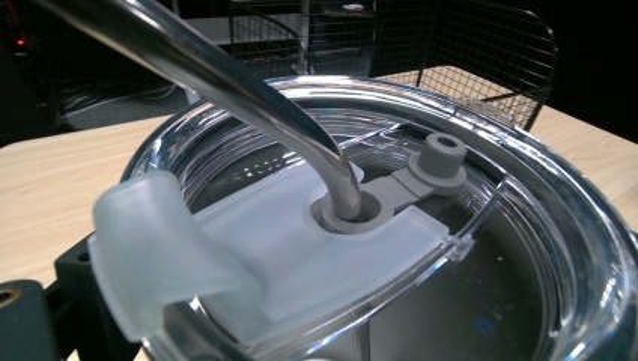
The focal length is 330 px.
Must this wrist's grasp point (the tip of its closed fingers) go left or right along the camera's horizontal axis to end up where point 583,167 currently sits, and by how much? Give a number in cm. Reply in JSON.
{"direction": "right", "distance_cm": 34.5}

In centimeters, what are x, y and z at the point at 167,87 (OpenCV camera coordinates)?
(-92.0, -56.5, 197.7)

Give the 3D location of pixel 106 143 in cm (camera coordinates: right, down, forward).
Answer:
(-26.8, -4.7, 40.8)

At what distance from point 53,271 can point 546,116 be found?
69.2 centimetres

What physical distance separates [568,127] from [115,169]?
66.0 centimetres

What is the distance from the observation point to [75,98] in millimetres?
1799

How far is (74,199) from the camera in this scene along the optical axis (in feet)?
1.07

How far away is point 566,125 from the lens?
0.53 m

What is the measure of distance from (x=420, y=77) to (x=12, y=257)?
0.65 m

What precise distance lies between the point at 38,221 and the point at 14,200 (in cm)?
4.9

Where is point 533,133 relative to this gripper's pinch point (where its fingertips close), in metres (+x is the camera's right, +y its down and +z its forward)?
(0.322, -0.081, 0.389)

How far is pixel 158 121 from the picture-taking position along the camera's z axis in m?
0.46

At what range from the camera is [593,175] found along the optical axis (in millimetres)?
422

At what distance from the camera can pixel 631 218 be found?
361mm

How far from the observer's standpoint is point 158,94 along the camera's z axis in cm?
191.1

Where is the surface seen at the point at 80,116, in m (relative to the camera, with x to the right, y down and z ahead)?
(-1.221, -0.329, 1.657)

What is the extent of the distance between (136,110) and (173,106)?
190 mm

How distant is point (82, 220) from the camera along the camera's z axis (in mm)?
307

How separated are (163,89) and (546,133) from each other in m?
2.00

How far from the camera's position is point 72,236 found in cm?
29.0

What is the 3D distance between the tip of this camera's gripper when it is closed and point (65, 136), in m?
0.46
